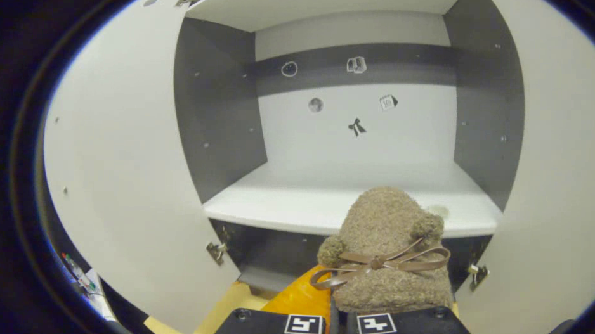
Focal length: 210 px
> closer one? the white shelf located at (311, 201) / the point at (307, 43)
The white shelf located at (311, 201)
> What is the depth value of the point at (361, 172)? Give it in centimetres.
41.0 centimetres
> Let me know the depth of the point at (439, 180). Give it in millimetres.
311 millimetres
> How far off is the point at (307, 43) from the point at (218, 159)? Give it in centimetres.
37.7 centimetres
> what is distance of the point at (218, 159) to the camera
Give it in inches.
15.6 inches
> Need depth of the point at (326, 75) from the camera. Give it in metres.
0.441 metres
